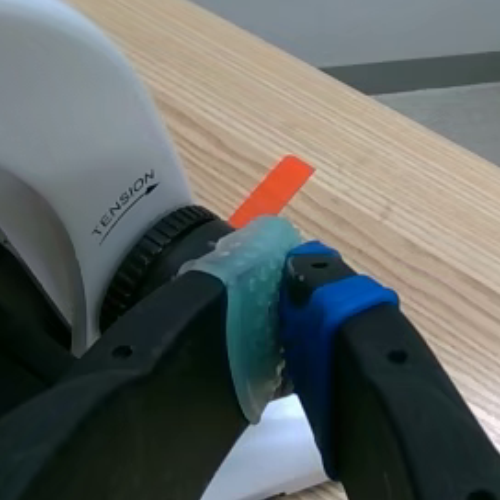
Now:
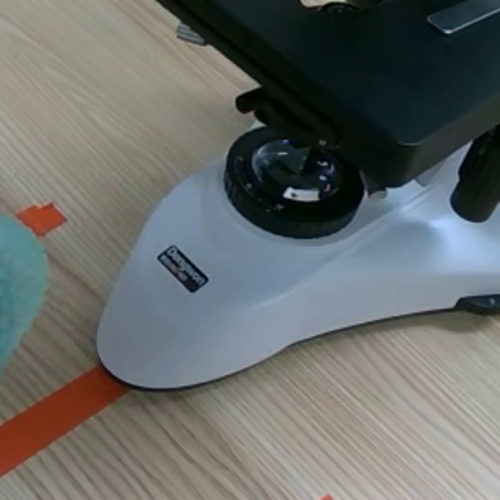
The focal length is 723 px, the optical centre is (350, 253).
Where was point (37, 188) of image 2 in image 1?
out of view
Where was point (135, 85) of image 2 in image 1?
out of view
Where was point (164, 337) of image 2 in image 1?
out of view
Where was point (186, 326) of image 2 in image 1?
out of view
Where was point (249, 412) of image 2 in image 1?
out of view
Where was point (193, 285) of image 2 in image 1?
out of view
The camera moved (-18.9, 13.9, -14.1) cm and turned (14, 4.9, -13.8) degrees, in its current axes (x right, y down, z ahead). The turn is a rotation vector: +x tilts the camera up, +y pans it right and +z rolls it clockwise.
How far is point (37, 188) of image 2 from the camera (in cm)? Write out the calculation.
Same point in image 1: out of view, so can't triangulate
Estimated depth ~ 39.6 cm
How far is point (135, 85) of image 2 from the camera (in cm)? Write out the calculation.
Same point in image 1: out of view, so can't triangulate
Estimated depth ~ 47.4 cm
